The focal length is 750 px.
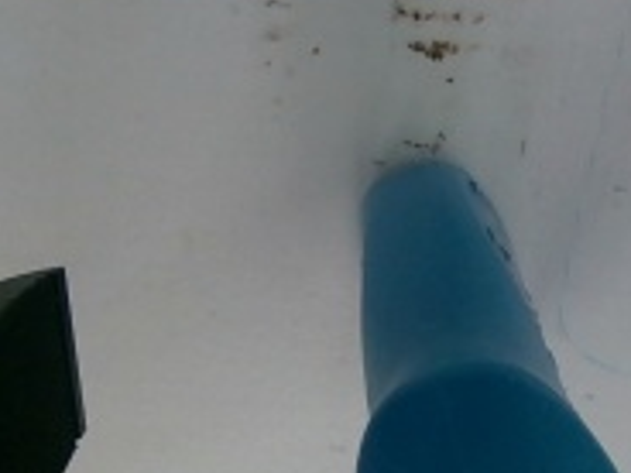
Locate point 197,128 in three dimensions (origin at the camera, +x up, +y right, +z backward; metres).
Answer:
(0.038, -0.041, -0.265)

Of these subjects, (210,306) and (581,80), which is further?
(210,306)

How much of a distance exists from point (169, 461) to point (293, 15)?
7.53 inches

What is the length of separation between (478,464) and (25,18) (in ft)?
0.701

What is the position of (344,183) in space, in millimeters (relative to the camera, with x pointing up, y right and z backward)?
(19, 11, -270)

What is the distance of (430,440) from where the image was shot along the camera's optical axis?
0.416 feet

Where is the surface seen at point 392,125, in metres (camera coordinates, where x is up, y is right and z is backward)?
(0.039, 0.027, -0.261)

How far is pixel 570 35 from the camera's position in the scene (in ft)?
0.812

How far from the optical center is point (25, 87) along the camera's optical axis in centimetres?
26.3

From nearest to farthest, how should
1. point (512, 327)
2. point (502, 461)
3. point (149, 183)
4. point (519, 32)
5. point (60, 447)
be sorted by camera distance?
point (60, 447) < point (502, 461) < point (512, 327) < point (519, 32) < point (149, 183)

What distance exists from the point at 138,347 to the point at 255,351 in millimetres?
47

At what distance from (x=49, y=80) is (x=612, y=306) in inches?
8.78

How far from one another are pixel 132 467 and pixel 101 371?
0.048 meters

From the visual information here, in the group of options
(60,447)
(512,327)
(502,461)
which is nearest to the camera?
(60,447)

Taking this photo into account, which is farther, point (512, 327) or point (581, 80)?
point (581, 80)

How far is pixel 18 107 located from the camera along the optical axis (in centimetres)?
26.6

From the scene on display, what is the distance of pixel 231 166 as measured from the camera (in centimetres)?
27.0

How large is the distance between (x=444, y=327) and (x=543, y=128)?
133 mm

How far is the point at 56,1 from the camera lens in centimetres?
25.2

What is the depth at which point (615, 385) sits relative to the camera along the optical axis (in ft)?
0.967

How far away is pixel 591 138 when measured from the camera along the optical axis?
26.0 centimetres

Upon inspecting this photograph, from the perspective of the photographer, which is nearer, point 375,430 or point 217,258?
point 375,430

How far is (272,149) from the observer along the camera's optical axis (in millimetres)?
266
